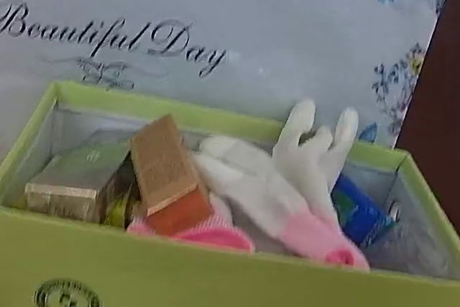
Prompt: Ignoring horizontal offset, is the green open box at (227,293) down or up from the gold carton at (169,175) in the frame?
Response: Down

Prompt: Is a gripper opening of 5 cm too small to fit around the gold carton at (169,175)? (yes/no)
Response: No

